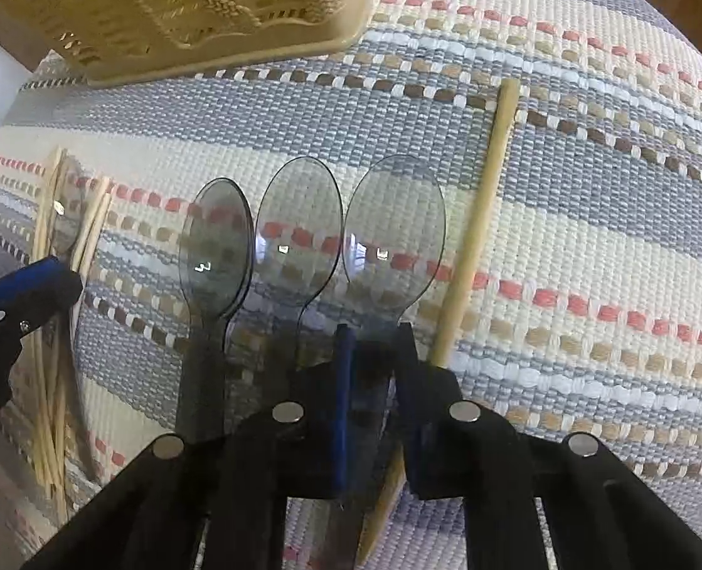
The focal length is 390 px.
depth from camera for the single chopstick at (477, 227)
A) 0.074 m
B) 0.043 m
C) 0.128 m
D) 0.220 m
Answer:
C
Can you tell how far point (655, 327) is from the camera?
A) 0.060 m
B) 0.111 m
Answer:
B
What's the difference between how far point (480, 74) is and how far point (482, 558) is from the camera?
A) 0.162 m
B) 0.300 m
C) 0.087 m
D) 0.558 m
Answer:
C
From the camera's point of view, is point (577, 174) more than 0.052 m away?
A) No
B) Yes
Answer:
B
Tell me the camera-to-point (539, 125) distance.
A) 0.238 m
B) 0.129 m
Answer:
B
